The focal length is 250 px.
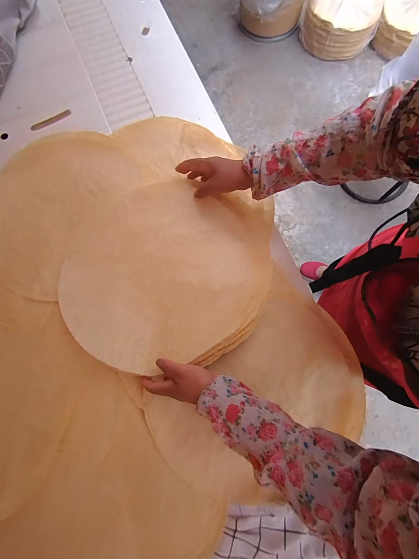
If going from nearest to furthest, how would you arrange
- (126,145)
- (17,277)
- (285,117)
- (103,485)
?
1. (103,485)
2. (17,277)
3. (126,145)
4. (285,117)

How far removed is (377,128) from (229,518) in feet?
2.095

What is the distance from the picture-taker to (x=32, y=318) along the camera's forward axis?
0.500 metres

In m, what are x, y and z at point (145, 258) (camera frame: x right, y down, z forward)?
(-0.126, -0.041, 0.498)

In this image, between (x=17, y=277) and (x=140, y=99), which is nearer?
(x=17, y=277)

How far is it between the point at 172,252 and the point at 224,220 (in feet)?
0.397

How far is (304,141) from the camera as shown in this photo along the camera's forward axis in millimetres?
385

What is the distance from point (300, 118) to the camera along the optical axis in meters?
1.423

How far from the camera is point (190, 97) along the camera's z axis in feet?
1.989

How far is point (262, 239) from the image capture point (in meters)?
0.519

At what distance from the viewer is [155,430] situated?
1.459ft

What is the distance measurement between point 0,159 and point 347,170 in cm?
72.3

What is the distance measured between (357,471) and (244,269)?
1.064 ft

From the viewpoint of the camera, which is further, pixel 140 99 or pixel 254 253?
pixel 140 99

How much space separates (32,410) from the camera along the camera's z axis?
0.463m

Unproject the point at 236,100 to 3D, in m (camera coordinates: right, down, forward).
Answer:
(0.156, -1.017, 1.444)

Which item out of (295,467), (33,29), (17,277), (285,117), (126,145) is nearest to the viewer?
(295,467)

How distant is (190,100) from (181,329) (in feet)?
1.765

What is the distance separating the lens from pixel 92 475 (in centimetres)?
43.6

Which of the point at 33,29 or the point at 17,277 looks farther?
the point at 33,29

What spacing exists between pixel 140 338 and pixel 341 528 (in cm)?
35.7

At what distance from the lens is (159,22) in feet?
2.156

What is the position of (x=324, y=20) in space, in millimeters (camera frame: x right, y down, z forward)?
(602, -1360, 1335)
